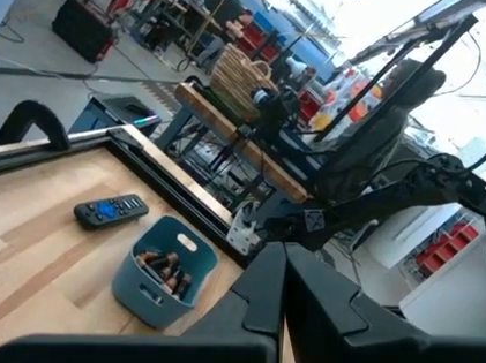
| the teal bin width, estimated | 10.7cm |
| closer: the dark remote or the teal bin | the teal bin |
